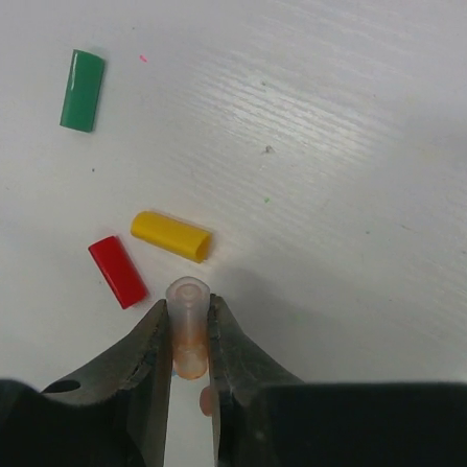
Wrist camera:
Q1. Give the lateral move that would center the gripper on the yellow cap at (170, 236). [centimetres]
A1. About 0.8 centimeters left.

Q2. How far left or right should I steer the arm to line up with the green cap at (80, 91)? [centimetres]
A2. Probably 4.5 centimeters left.

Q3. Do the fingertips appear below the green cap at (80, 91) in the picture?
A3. Yes.

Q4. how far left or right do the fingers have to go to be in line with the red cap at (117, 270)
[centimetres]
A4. Maybe 3.2 centimeters left.

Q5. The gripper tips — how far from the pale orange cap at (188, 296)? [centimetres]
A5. The pale orange cap at (188, 296) is 2.3 centimeters away.

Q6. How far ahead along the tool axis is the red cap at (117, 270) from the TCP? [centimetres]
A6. Roughly 2.6 centimeters.

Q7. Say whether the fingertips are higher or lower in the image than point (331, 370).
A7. The fingertips are higher in the image.

